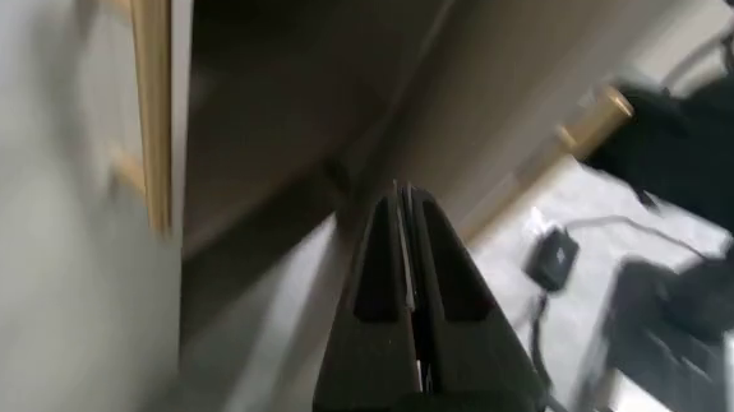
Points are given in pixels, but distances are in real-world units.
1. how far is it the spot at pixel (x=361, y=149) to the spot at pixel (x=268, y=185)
27.3 cm
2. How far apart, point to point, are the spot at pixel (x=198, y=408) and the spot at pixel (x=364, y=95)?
52.5 cm
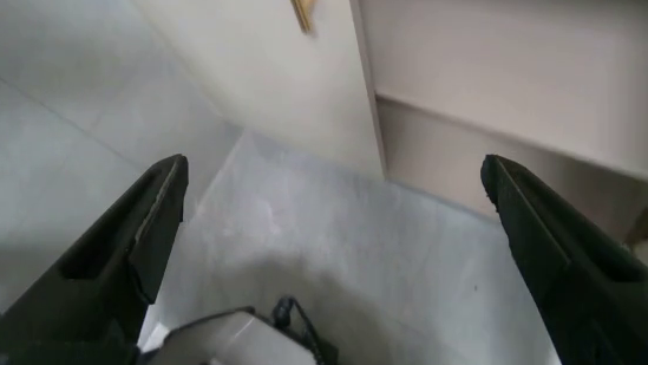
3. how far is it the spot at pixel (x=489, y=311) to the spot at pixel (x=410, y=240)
19.2 cm
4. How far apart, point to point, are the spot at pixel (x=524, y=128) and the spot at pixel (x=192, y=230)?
78.0 cm
